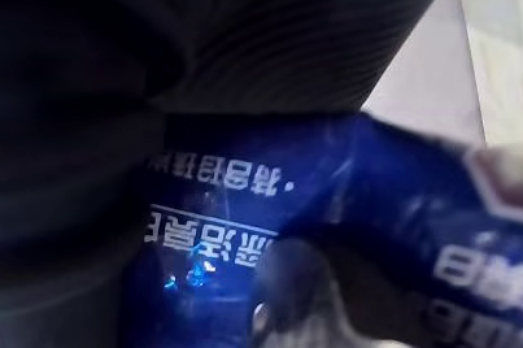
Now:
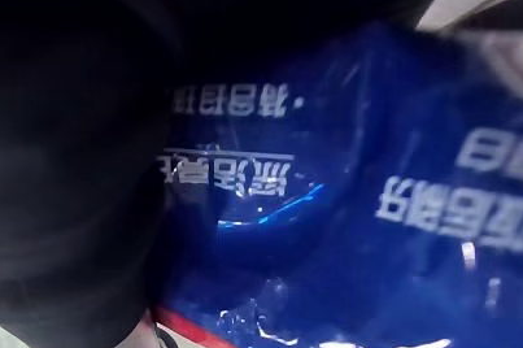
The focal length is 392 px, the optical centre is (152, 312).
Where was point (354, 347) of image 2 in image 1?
moved
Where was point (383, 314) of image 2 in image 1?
moved
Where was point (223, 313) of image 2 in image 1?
moved
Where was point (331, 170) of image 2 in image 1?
moved
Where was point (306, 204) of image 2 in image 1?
moved
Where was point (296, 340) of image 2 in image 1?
moved
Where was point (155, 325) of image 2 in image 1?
on the gripper
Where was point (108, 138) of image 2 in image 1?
moved
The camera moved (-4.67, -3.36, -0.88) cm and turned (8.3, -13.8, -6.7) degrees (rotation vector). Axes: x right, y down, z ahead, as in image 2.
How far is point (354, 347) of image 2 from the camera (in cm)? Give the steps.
Same point in image 1: it moved, so can't triangulate
Depth ≈ 6.4 cm
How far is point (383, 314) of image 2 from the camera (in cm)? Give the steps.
Same point in image 1: it moved, so can't triangulate
Depth ≈ 6.1 cm
